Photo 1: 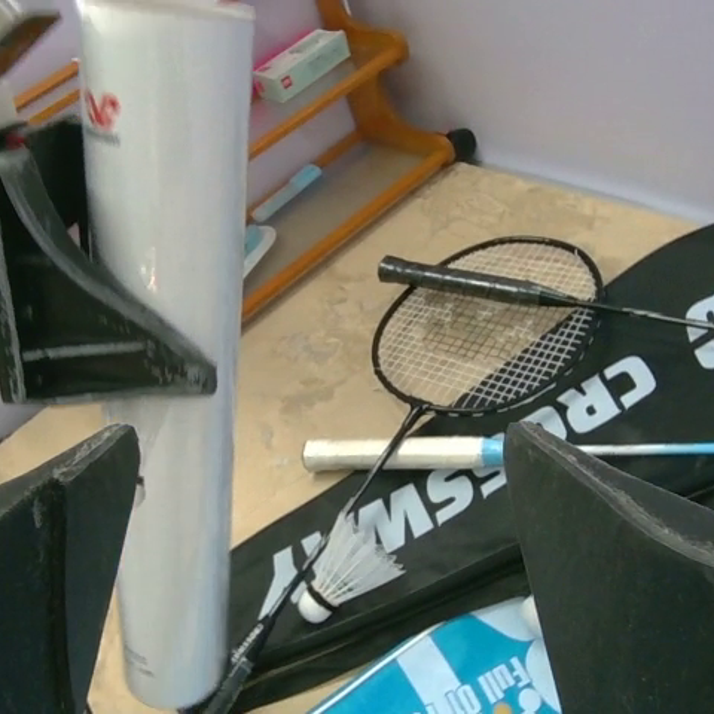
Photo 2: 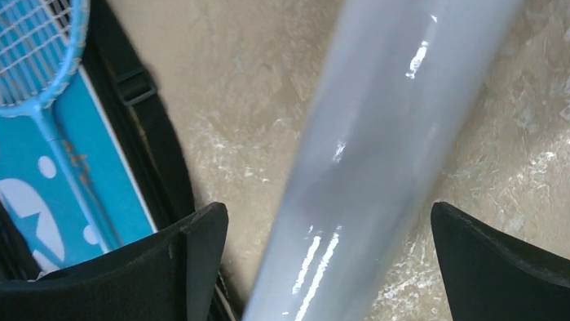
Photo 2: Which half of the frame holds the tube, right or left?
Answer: Right.
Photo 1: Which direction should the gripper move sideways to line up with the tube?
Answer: Left.
